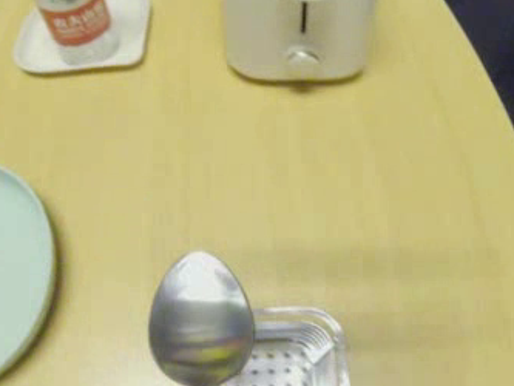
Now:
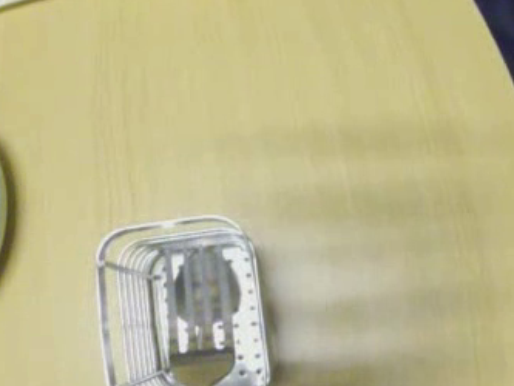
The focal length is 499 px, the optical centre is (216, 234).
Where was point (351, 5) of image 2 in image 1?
[402, 117]
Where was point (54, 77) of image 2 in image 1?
[114, 153]
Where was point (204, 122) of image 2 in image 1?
[263, 218]
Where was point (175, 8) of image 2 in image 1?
[237, 102]
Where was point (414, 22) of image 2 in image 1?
[457, 138]
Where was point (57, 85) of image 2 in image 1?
[117, 162]
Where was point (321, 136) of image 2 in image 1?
[372, 241]
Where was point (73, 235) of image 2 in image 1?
[120, 314]
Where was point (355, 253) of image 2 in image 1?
[398, 352]
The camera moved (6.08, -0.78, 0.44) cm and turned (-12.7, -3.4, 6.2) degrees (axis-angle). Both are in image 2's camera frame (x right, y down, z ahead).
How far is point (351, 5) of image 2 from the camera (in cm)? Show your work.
In image 1: (402, 117)
Lens distortion: too large to triangulate
Depth by eye ≈ 36.6 cm
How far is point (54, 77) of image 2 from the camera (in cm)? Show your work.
In image 1: (114, 153)
Lens distortion: too large to triangulate
Depth by eye ≈ 38.6 cm
